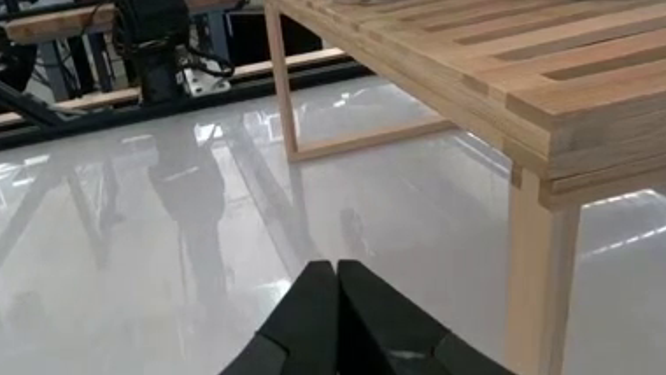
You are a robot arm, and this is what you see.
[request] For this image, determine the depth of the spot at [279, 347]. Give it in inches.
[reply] about 2.8 inches
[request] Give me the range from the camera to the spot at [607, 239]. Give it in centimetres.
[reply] about 39.3 centimetres
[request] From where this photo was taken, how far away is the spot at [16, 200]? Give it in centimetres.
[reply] about 54.8 centimetres
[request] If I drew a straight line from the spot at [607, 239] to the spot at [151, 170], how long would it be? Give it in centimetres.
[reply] about 41.8 centimetres
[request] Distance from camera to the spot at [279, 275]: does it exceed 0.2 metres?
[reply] yes
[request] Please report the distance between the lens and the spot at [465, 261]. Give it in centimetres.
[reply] about 38.1 centimetres
